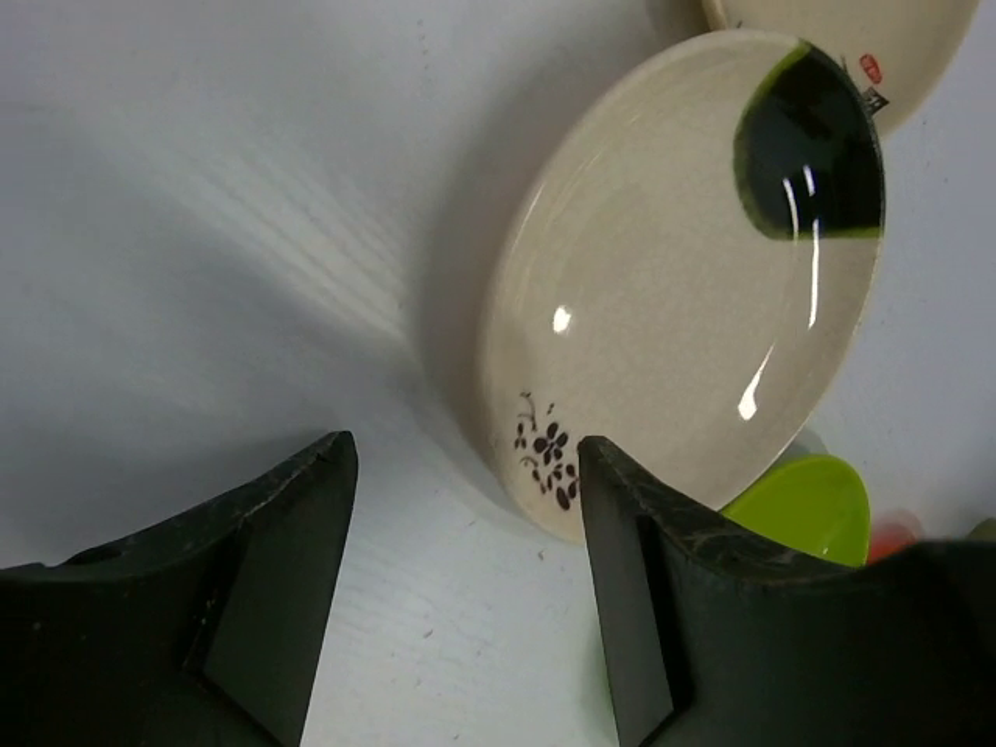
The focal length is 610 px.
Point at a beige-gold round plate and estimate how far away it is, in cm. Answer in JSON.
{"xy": [682, 279], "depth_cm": 18.9}
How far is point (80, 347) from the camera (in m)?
0.116
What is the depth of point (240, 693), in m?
0.082
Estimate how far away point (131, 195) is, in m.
0.114
